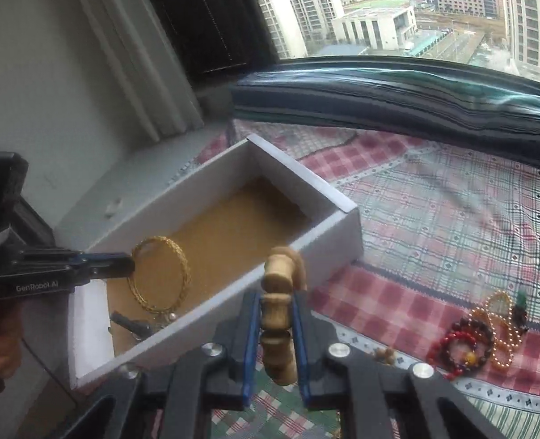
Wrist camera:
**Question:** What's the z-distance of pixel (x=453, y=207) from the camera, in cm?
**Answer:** 37.3 centimetres

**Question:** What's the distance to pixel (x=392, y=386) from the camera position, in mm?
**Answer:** 59 millimetres

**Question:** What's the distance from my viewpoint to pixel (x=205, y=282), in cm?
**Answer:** 44.1 centimetres

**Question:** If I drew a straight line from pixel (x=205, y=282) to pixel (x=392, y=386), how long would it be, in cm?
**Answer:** 41.1 centimetres

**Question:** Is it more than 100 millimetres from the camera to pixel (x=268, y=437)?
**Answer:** yes

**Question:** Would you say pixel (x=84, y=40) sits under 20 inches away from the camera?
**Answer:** no

